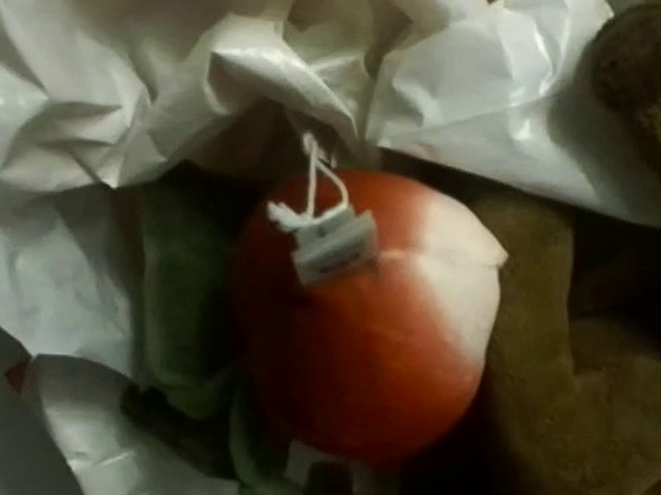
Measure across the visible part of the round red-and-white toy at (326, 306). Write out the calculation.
Real size ~ 6.8 cm
Opposite edges: (231, 285), (488, 343)
Size in pixels = sqrt((488 - 231)**2 + (343 - 285)**2) = 263 px
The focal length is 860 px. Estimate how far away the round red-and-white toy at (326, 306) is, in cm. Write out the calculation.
Distance from the camera = focal length * real size / size in pixels = 860 * 6.8 / 263 = 22.2 cm
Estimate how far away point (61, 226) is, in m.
0.255
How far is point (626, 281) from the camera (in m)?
0.245
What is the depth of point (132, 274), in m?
0.281
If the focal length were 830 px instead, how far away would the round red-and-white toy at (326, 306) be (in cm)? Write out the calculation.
Distance from the camera = focal length * real size / size in pixels = 830 * 6.8 / 263 = 21.5 cm
